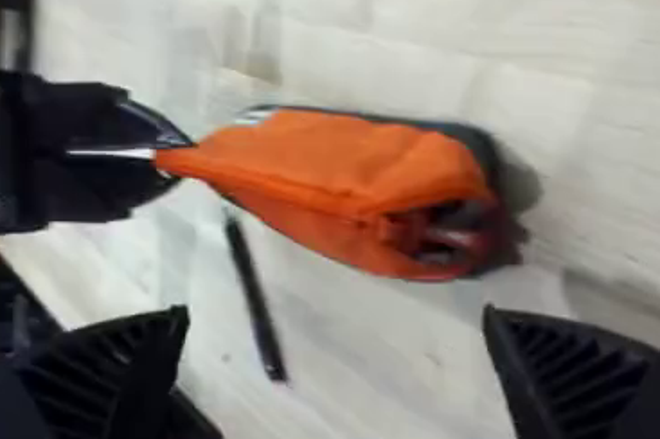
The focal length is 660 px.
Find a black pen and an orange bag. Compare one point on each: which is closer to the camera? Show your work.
Black pen: at (236, 238), depth: about 51.1 cm
Orange bag: at (367, 184), depth: about 29.8 cm
Comparison: 29.8 < 51.1
Answer: orange bag
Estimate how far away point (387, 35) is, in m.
0.390
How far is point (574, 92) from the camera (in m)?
0.306
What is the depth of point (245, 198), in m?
0.358
